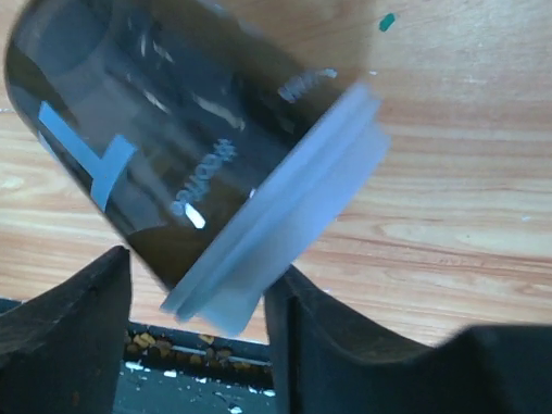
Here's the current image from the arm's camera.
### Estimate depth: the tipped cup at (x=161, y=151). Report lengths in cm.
10.7 centimetres

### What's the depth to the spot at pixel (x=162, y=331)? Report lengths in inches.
10.4 inches

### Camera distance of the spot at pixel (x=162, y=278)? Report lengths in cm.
11.4 centimetres

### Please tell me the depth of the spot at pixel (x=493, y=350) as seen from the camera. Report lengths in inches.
1.4 inches

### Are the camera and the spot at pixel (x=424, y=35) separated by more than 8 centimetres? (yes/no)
yes

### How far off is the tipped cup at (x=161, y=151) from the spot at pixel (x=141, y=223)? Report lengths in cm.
1.9 centimetres

